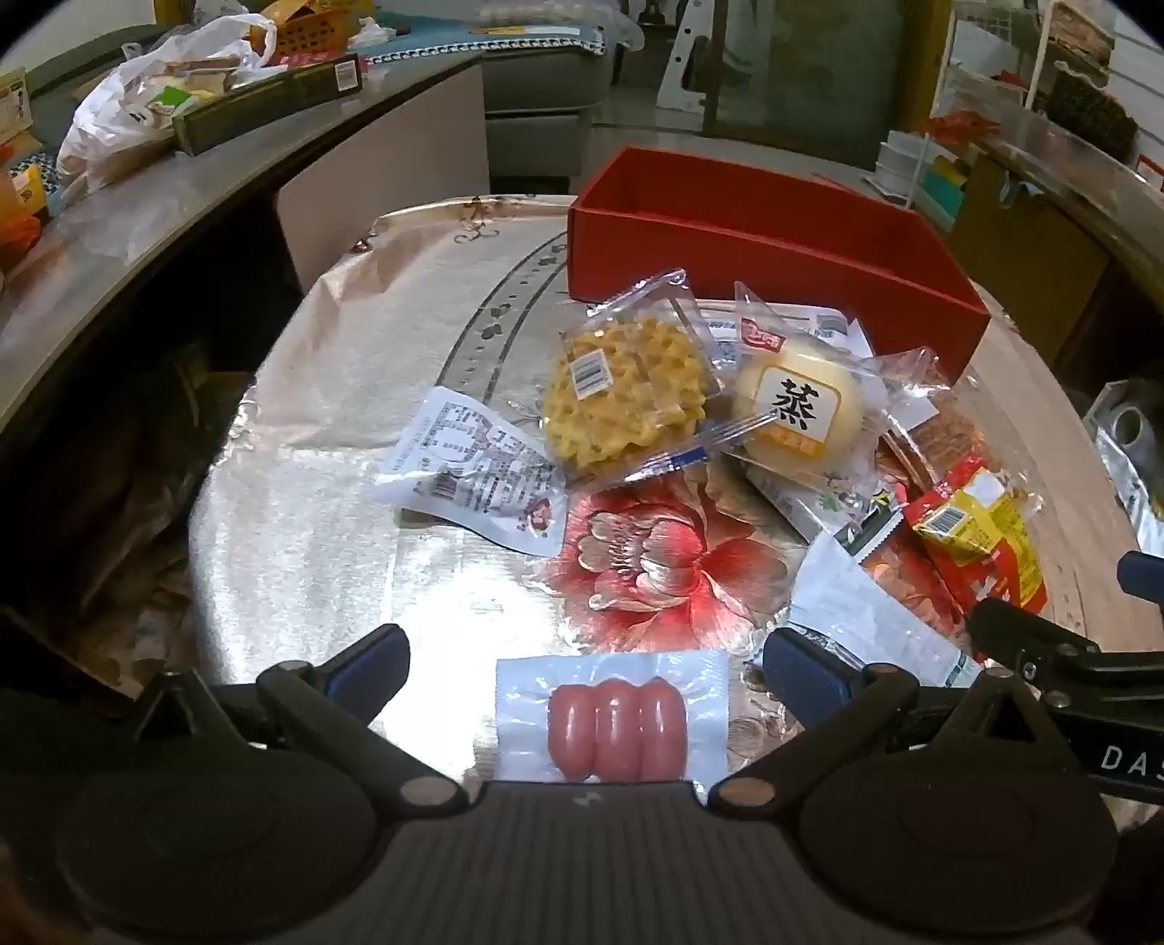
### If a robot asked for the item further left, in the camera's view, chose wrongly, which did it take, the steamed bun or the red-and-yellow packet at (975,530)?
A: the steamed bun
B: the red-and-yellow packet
B

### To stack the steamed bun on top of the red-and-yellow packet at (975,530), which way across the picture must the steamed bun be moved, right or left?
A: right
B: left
A

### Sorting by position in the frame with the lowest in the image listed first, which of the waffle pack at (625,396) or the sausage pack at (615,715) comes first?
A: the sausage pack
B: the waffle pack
A

